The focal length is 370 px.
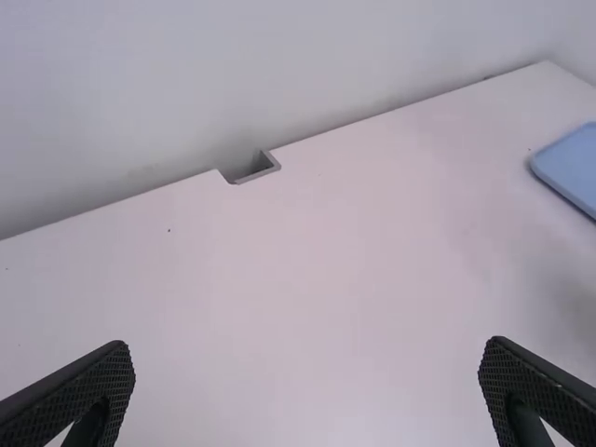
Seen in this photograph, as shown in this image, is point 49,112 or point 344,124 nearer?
point 49,112

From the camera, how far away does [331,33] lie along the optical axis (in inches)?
15.41

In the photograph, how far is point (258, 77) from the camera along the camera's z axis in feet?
1.22

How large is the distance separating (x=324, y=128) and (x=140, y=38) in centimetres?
26.7

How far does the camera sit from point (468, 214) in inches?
16.94

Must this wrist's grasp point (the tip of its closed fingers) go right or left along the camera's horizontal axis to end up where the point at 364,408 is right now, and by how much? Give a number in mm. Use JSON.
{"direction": "right", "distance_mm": 43}

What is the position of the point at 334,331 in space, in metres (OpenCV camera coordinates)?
(0.024, 0.088, 0.303)

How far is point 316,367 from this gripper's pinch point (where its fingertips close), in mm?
202

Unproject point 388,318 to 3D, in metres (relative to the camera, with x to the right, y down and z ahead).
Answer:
(0.073, 0.081, 0.322)

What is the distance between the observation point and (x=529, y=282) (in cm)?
38.3

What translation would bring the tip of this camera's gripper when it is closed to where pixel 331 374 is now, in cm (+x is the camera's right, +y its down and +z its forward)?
(1.9, 8.0, 18.6)

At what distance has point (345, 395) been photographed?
0.897ft

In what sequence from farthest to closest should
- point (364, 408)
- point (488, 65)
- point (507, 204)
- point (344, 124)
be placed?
point (488, 65) > point (344, 124) > point (507, 204) > point (364, 408)

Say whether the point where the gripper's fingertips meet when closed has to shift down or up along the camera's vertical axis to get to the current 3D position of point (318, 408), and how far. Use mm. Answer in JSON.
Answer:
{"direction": "down", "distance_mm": 98}

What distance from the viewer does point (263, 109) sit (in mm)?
406

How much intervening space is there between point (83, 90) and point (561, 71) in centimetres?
91.6

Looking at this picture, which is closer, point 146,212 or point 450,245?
point 146,212

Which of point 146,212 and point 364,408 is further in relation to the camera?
point 146,212

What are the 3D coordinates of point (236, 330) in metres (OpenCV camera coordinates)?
(-0.055, 0.082, 0.288)

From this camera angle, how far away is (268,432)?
0.25 metres

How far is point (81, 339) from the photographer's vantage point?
26.0cm

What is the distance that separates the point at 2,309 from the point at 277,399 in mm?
209

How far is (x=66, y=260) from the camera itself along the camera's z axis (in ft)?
0.97

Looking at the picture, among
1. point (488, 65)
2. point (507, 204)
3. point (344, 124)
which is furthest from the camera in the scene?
point (488, 65)

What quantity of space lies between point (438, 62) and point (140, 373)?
0.57 meters

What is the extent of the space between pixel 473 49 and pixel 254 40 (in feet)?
1.42

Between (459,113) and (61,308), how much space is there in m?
0.58
